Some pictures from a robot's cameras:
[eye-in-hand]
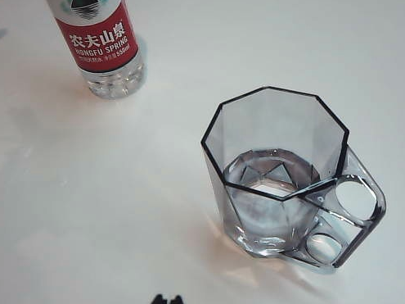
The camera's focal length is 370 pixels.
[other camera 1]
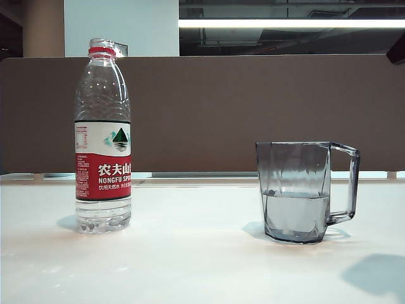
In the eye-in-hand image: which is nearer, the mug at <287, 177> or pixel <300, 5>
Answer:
The mug at <287, 177> is closer.
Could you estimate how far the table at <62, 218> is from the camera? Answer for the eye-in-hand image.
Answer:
Depth: 30.0 centimetres.
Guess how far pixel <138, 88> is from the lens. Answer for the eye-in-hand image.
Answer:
Somewhere near 38.3 centimetres.
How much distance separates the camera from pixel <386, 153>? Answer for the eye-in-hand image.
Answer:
Looks like 31.8 centimetres.
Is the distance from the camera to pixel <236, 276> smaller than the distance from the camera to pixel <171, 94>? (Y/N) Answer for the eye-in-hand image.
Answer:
Y
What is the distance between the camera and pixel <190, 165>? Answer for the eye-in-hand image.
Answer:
Close to 32.5 centimetres.
